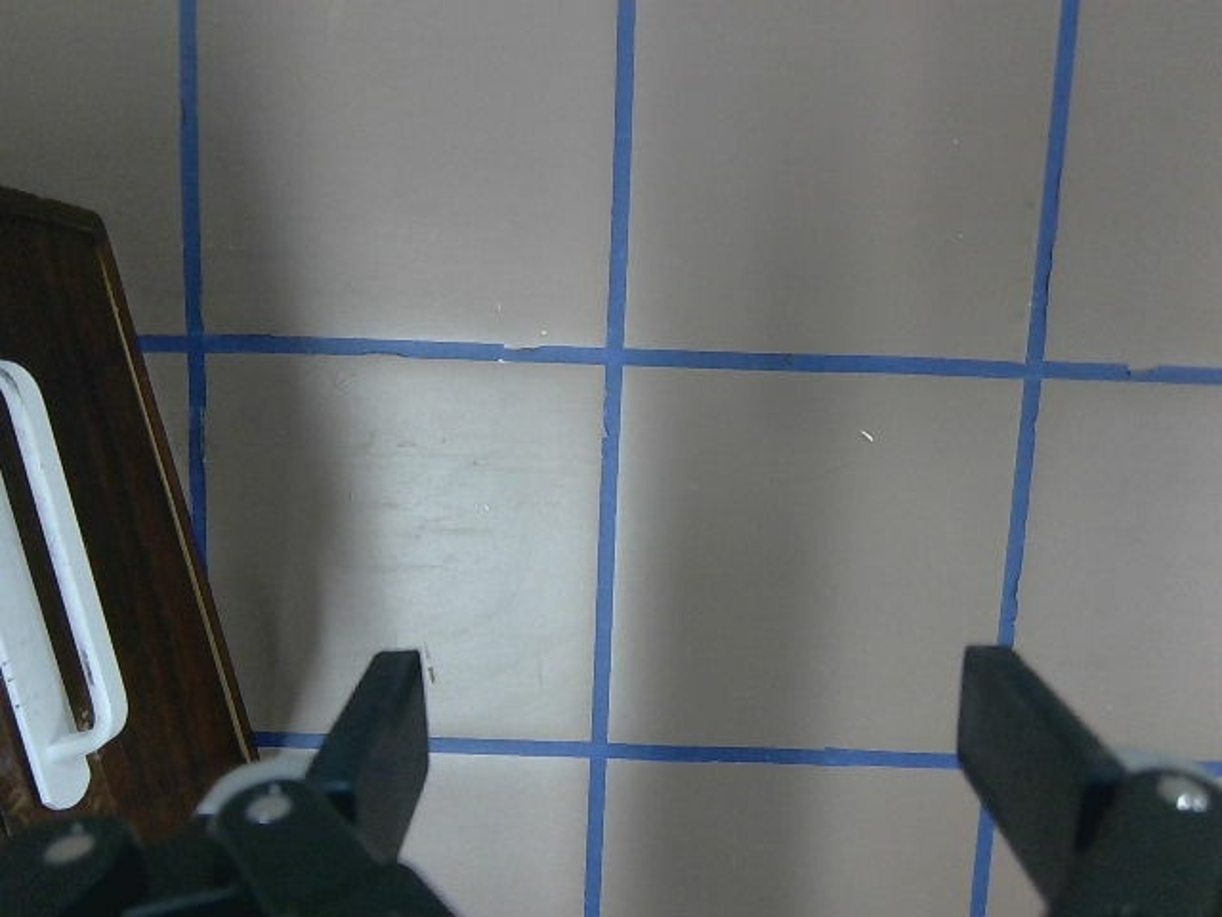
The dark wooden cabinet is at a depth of 436 millimeters.
